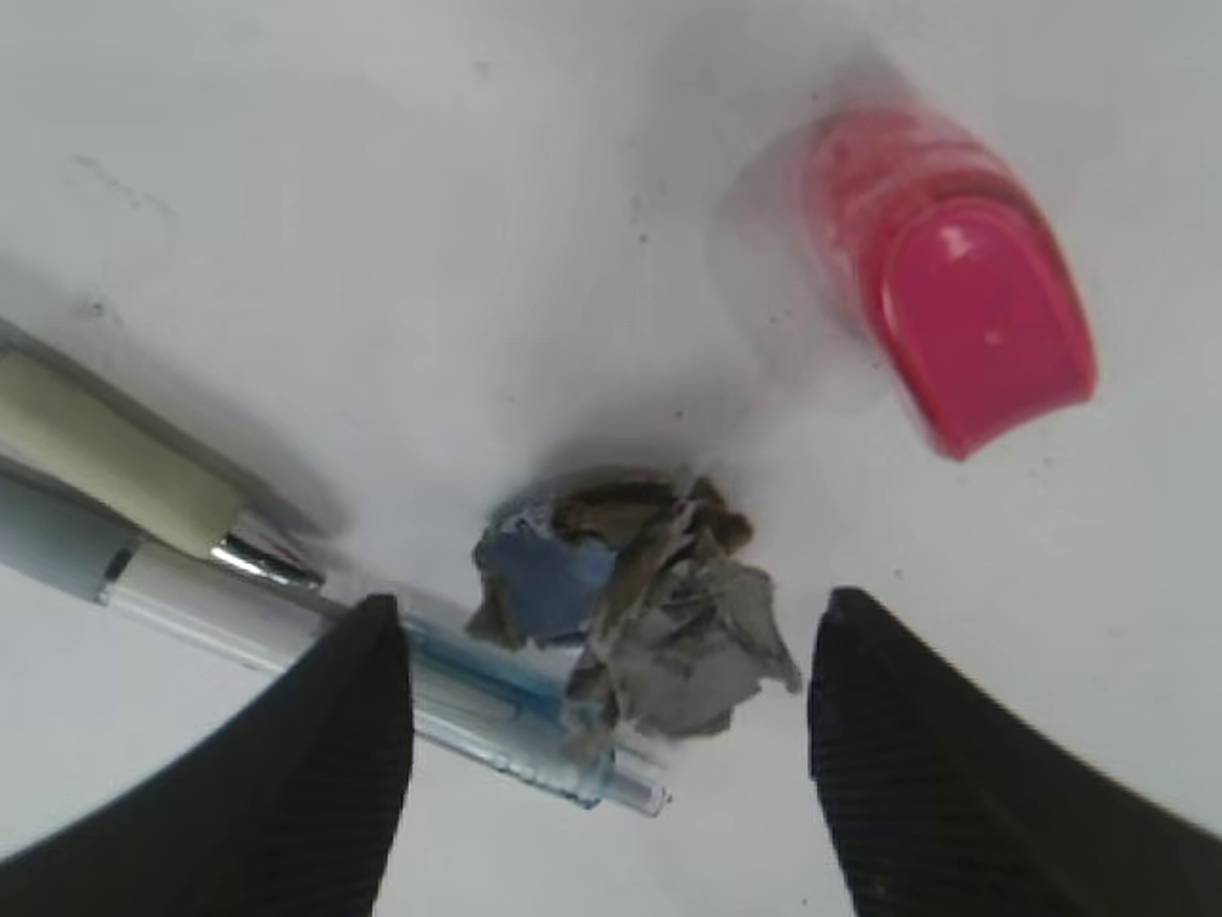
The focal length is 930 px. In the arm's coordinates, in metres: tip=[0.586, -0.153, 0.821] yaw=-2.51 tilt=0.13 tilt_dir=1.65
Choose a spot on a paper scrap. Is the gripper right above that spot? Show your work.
Paper scrap: pixel (629, 600)
Going straight down, the gripper lands at: (606, 618)
Offset right in the image ~ 0.003 m
Offset up in the image ~ 0.004 m
Image right, in the arm's axes = (cos(yaw), sin(yaw)) = (cos(-2.51), sin(-2.51)) = (-0.807, -0.590)
Image up, in the arm's axes = (-sin(yaw), cos(yaw)) = (0.590, -0.807)
Move = offset right * image right + offset up * image up = 0.003 * (-0.807, -0.590) + 0.004 * (0.590, -0.807) = (0.000, -0.005) m
New position = tip + move = (0.586, -0.153) + (0.000, -0.005) = (0.586, -0.158) m
Distance to move = sqrt(0.000**2 + (-0.005)**2) = 0.005 m
Lined up (within 0.02 m)? 0.005 < 0.02, so yes
